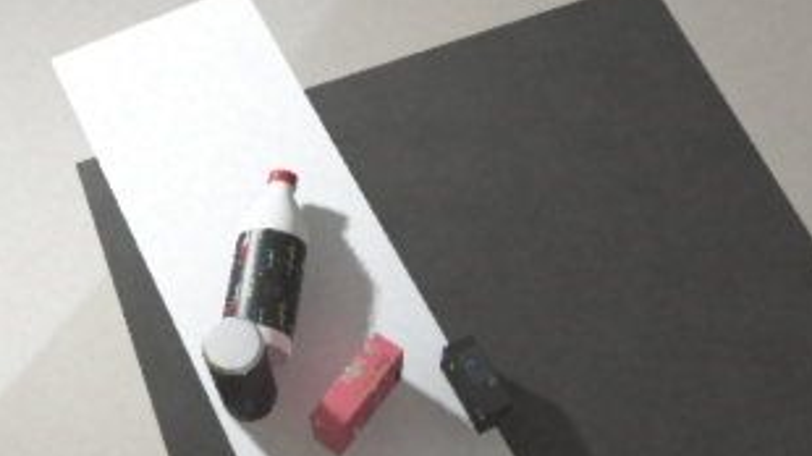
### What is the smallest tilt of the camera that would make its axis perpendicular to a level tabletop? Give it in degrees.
28

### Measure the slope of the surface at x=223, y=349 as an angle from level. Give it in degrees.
1

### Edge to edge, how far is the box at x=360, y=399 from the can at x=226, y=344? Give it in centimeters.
4.8

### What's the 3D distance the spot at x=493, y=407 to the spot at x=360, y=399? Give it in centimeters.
12.0

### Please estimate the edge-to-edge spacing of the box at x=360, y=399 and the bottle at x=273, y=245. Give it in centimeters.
5.8

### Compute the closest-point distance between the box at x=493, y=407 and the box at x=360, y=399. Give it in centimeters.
3.7

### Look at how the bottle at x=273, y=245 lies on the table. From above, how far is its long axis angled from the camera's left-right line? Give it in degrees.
84

